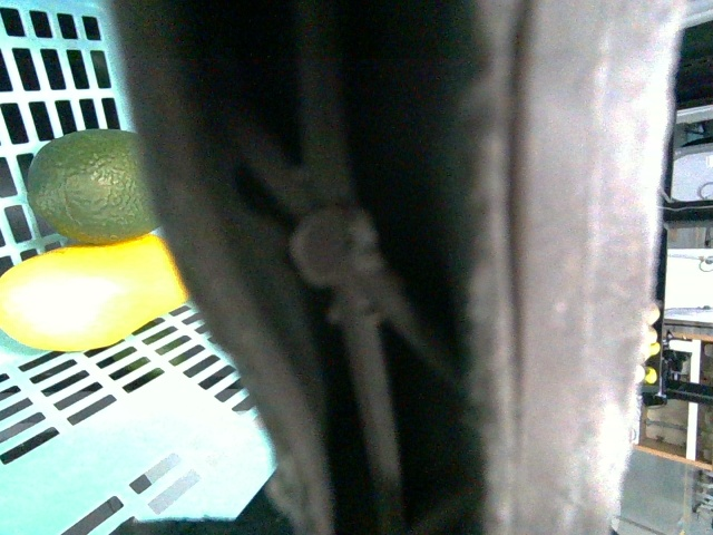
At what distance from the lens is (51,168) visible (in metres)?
0.224

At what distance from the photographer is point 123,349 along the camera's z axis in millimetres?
268

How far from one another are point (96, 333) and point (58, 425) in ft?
0.159

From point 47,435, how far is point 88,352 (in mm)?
53

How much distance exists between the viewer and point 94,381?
0.811 ft

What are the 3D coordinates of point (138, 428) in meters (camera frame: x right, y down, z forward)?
(-0.114, 0.081, 0.231)

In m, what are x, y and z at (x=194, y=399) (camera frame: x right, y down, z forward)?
(-0.092, 0.071, 0.251)

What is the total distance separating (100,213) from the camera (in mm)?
231

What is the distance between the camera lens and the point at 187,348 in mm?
278

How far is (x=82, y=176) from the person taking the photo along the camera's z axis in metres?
0.225

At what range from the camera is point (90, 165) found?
22.6cm

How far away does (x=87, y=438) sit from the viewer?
221 mm

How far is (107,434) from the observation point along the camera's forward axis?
0.739 feet

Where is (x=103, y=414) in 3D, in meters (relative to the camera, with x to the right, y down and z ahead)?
(-0.134, 0.074, 0.233)
